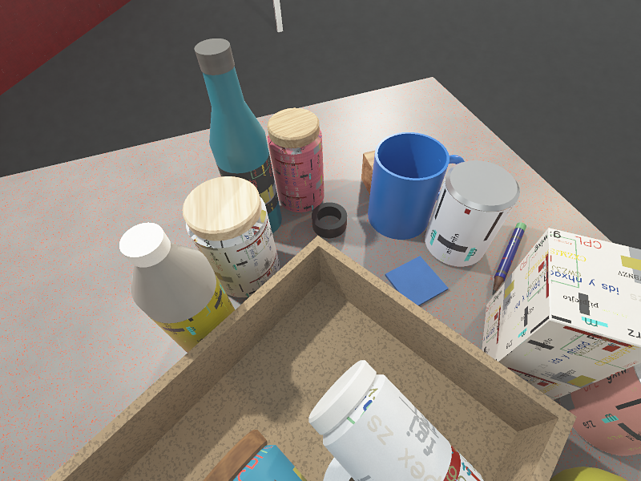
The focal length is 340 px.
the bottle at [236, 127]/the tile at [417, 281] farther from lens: The tile.
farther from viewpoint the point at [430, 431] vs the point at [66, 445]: The point at [66, 445].
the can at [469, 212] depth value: 34.2 cm.
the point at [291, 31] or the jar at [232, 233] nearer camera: The jar at [232, 233].
